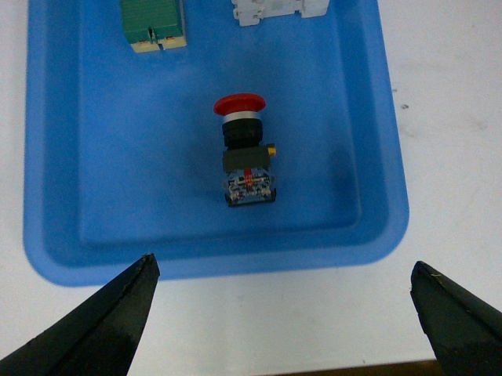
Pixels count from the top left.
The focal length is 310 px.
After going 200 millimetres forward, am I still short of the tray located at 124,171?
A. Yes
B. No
B. No
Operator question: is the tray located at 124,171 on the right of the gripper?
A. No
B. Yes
A. No
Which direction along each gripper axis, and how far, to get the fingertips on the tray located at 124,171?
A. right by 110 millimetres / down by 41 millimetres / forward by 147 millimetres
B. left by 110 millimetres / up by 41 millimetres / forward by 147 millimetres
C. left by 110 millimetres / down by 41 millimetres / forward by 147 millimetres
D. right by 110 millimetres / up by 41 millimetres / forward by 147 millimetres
C. left by 110 millimetres / down by 41 millimetres / forward by 147 millimetres
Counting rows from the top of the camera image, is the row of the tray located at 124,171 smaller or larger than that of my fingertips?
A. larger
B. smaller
B. smaller
